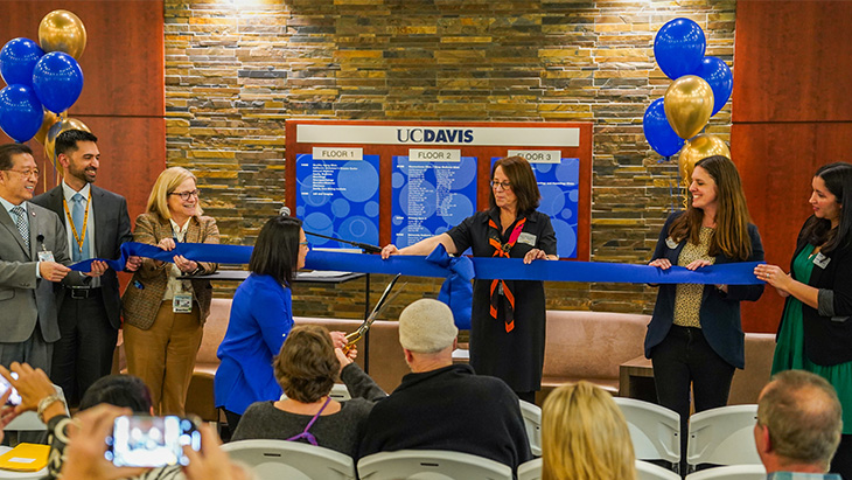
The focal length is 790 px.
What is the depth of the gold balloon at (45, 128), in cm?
585.9
